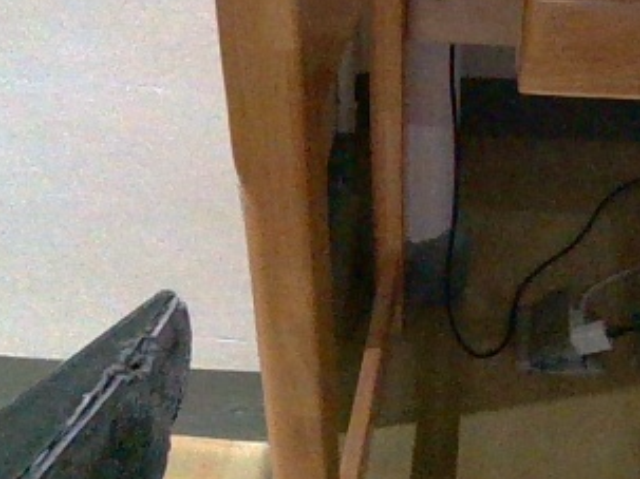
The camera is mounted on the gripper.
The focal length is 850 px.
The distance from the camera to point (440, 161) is 100.8 cm.
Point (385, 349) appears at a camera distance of 102.3 cm.
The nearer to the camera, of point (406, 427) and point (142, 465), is point (142, 465).
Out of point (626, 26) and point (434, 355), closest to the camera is point (626, 26).
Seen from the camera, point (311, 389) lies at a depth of 51.6 cm.
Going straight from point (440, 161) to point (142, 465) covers 93.5 cm.
